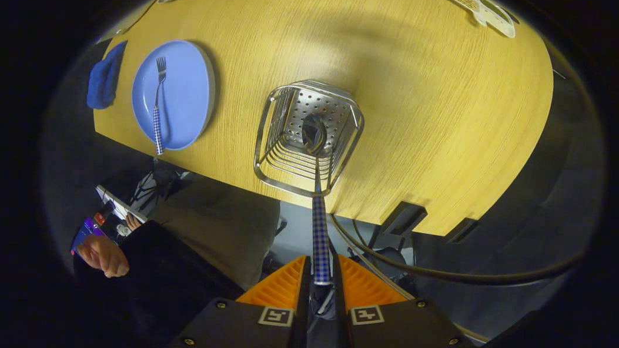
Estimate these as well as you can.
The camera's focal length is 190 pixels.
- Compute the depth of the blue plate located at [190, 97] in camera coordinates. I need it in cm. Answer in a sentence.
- The blue plate located at [190, 97] sits about 22.6 cm away.
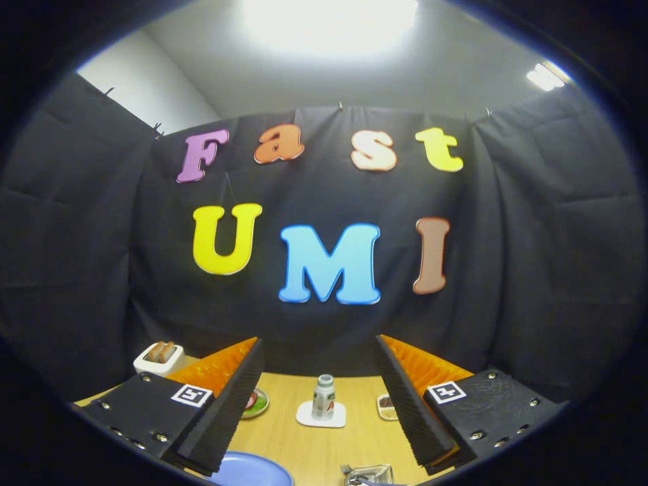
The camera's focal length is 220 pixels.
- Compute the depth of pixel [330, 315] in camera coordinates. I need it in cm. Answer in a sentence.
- Pixel [330, 315] sits about 65.7 cm away.
